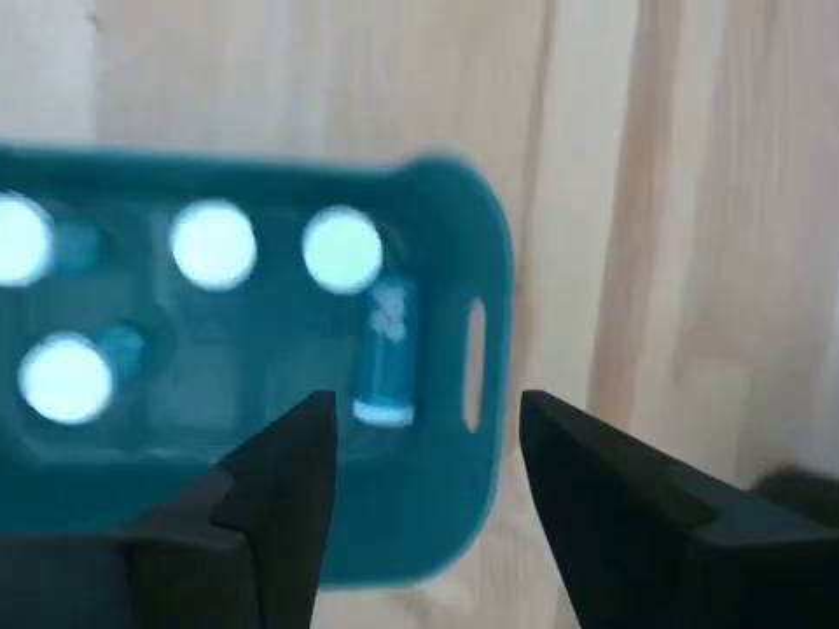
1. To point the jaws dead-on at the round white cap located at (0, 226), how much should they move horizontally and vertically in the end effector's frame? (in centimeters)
Move the gripper 12.5 cm to the left and 2.4 cm up.
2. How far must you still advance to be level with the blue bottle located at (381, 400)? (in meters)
Close to 0.115 m.
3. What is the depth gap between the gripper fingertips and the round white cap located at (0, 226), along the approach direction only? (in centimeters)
Close to 7.2 cm.
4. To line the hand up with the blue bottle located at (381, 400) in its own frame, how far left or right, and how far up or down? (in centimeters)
To line the gripper up with the blue bottle located at (381, 400) in its own frame, it should move 1.0 cm to the left and 5.8 cm down.
